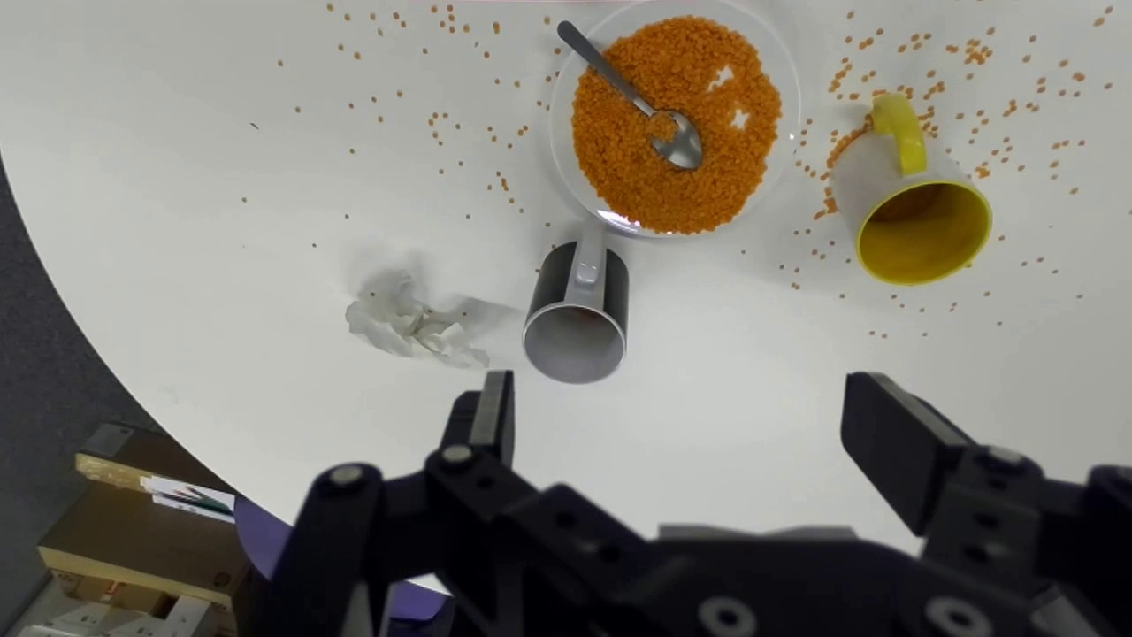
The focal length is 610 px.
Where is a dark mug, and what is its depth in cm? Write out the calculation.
Pixel: (576, 328)
Opposite edges: (573, 383), (577, 242)
Span in the image = sqrt((577 - 573)**2 + (383 - 242)**2) = 141 px
Physical span ~ 12.3 cm
Depth = focal length * physical span / span in the image = 610 * 12.3 / 141 = 53.2 cm
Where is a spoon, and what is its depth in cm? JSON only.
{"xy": [682, 149], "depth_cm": 46.8}
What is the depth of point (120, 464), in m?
1.961
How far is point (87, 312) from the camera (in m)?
0.688
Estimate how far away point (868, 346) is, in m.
0.585
